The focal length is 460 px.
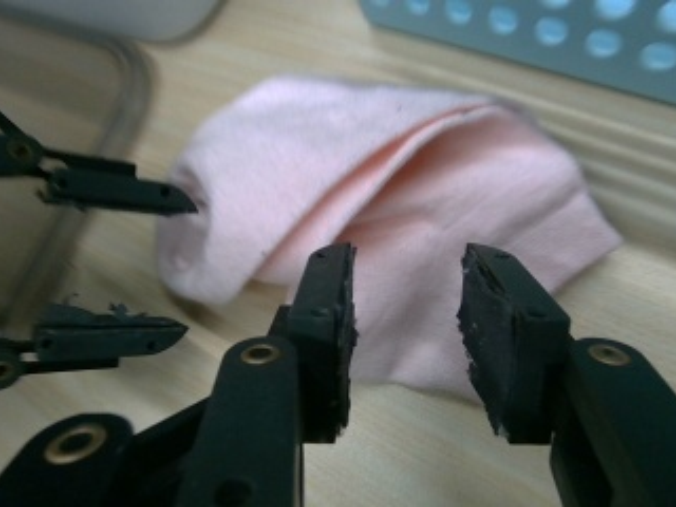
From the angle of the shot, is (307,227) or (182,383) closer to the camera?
(307,227)

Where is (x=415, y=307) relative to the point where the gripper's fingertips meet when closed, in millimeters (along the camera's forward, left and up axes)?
(14, -5, -8)

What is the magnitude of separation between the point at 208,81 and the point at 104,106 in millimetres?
55

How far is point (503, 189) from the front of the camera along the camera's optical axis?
0.375 feet

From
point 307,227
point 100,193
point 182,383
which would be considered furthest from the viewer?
point 182,383

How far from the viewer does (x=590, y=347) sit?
0.220 feet

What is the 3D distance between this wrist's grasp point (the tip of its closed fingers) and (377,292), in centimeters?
1.4

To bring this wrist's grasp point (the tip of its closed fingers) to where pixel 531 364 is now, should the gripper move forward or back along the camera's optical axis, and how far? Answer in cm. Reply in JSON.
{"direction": "back", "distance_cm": 4.3}

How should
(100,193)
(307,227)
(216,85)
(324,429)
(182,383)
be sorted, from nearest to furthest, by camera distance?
(324,429)
(307,227)
(100,193)
(182,383)
(216,85)

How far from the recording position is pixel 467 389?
0.423 ft

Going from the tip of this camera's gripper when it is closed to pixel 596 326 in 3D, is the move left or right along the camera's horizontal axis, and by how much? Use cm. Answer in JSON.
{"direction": "right", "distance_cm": 5.8}

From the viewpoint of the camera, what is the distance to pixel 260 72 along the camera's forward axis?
19.4cm

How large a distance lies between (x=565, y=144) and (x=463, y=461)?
0.103 meters

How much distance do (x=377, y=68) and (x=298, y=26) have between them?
0.044 meters

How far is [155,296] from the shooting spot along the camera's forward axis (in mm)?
181

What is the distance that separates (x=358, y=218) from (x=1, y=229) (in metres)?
0.185

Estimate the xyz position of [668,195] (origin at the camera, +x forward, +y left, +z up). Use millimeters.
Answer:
(129, -98, 17)

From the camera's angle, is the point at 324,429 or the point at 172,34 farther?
the point at 172,34

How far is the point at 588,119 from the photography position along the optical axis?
143 mm

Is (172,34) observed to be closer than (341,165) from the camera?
No

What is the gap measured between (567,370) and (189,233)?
124 mm

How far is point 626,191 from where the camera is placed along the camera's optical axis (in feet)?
0.437

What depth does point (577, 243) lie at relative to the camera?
11.8cm

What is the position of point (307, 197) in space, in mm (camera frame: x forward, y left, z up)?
(122, 8, 15)

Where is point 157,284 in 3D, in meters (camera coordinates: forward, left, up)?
(0.183, 0.069, -0.012)

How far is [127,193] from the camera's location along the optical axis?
0.468 feet

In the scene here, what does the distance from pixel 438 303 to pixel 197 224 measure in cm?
8.0
